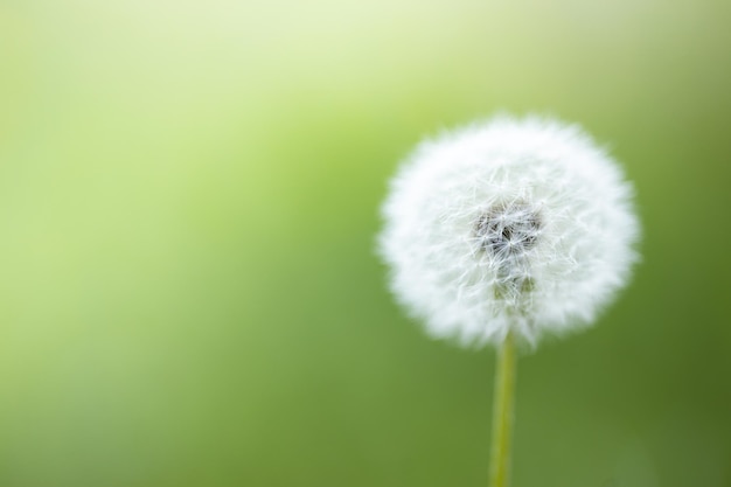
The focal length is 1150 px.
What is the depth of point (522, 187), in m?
0.198
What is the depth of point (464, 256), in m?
0.199
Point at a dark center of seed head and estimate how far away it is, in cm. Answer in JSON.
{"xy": [508, 229], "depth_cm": 19.6}
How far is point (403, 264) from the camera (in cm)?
21.2
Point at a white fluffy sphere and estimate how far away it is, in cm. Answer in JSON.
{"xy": [508, 231], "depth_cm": 19.6}
